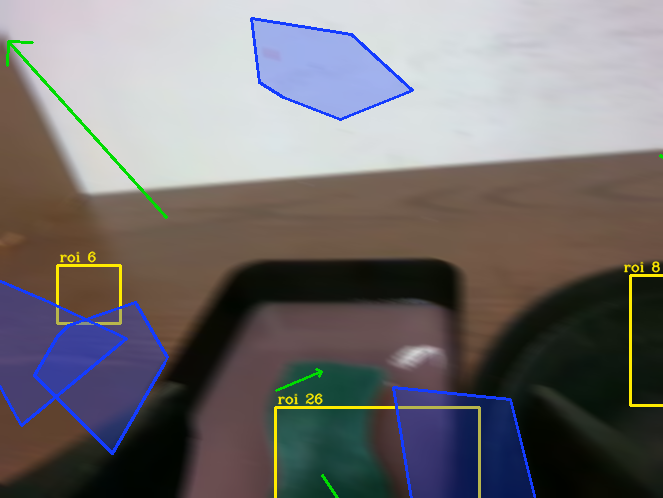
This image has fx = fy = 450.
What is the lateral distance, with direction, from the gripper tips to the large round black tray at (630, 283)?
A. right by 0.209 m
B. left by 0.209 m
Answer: A
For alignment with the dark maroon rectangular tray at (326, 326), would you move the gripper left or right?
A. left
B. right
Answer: A
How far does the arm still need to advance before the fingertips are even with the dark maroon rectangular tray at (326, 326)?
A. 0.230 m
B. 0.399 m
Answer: A
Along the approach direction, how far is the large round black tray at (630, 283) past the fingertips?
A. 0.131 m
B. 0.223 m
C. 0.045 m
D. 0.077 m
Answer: B
